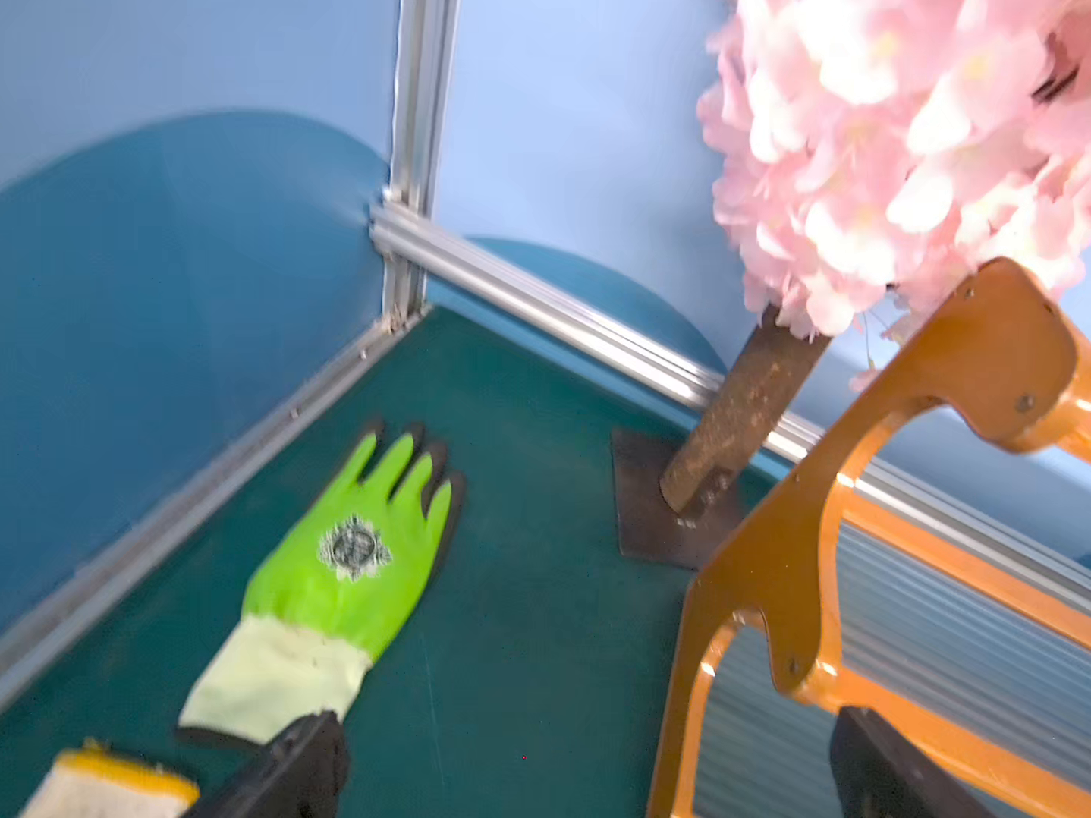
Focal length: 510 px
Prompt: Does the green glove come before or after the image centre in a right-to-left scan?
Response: After

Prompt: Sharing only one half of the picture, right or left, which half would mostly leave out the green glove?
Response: Right

